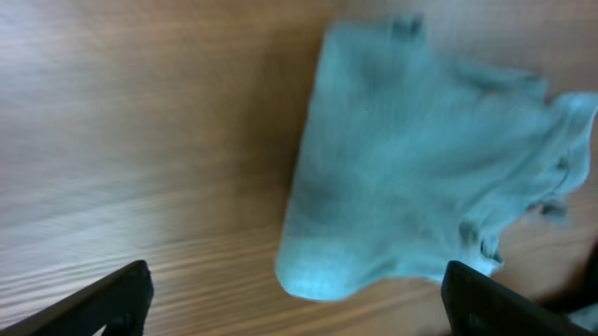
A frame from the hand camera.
Give the range difference of the spot at (283, 295) relative to the spot at (21, 197).
That's about 9.1 cm.

Which one is more in the foreground, the spot at (572, 206) or the spot at (130, 243)?
the spot at (130, 243)

